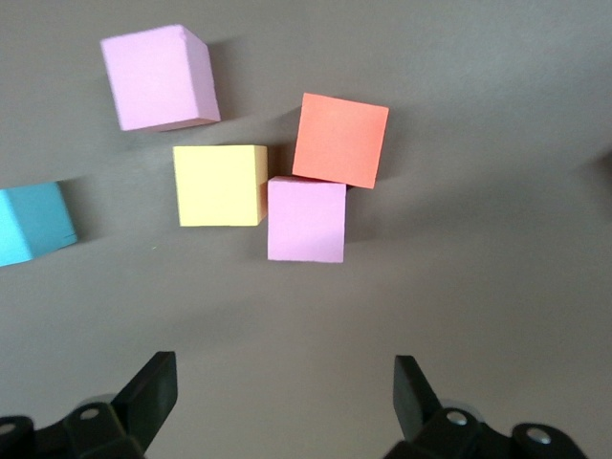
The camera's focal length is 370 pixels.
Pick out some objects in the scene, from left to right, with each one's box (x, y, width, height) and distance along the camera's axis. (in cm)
blue cube: [0, 183, 76, 83]; 31.1 cm
purple cube: [100, 25, 120, 106]; 26.6 cm
yellow cube: [174, 145, 94, 82]; 28.0 cm
purple cube: [268, 177, 78, 86]; 28.7 cm
orange cube: [293, 93, 96, 95]; 27.5 cm

